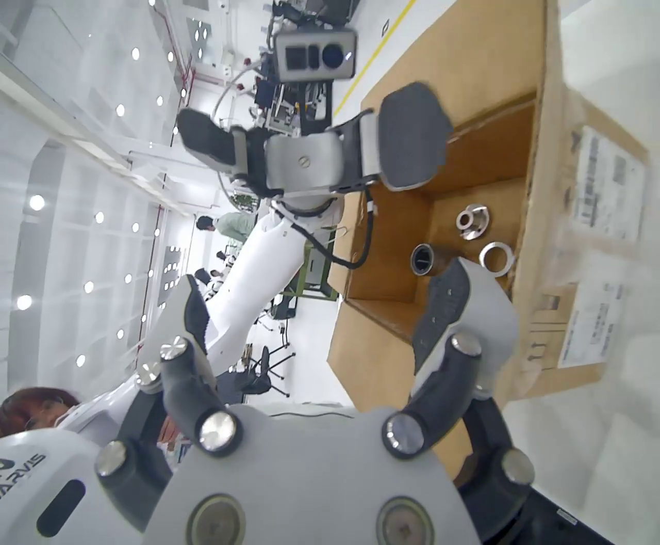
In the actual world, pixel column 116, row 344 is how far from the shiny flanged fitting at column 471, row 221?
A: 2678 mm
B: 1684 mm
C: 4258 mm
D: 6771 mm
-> D: 6771 mm
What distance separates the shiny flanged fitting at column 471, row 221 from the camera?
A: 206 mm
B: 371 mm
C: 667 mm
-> B: 371 mm
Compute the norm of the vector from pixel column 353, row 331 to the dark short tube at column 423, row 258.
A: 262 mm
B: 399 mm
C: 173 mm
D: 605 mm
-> C: 173 mm
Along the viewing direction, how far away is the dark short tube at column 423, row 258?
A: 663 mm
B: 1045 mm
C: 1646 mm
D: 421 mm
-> D: 421 mm
